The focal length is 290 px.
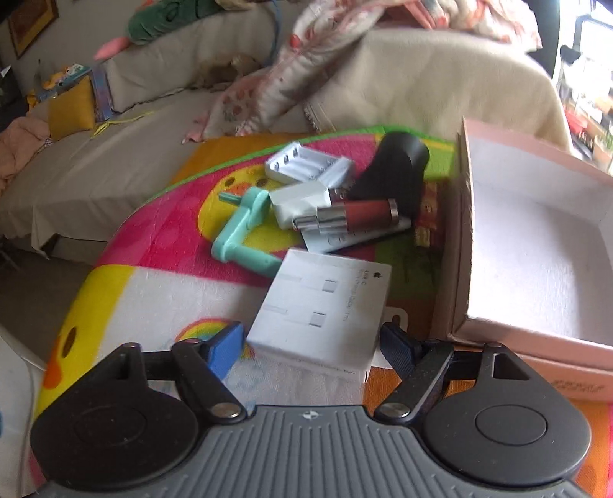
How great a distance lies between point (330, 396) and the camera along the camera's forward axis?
0.145 meters

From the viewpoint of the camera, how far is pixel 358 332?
0.137 meters

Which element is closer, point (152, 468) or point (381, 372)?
point (152, 468)

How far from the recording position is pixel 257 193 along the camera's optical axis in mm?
214

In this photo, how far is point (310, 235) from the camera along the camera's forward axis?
0.684 feet

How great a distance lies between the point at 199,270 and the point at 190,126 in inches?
20.37

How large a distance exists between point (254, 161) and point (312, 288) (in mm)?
192

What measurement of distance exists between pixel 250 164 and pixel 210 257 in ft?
0.416

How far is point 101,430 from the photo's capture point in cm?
3.9

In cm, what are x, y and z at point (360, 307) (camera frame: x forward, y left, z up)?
(14.4, -2.6, -2.5)

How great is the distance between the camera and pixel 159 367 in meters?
0.079

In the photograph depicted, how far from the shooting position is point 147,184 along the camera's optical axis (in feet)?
1.587

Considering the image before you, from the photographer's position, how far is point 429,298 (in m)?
0.173

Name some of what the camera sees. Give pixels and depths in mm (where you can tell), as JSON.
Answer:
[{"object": "open pink cardboard box", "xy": [460, 230]}, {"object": "reddish-brown metal cylinder", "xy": [356, 212], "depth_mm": 194}, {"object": "mint-green handle", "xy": [245, 233], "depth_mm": 214}, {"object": "white charger block", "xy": [299, 203], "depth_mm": 207}, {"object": "white flat box", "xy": [322, 318], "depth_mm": 144}, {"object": "white battery holder", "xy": [307, 164], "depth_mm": 265}]

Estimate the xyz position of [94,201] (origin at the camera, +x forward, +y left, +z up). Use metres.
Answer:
(0.527, 0.515, 0.135)

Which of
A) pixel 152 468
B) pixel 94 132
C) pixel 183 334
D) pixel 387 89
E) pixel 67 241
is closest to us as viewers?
pixel 152 468

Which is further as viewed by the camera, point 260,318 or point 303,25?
point 303,25

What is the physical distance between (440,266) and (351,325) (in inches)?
3.48
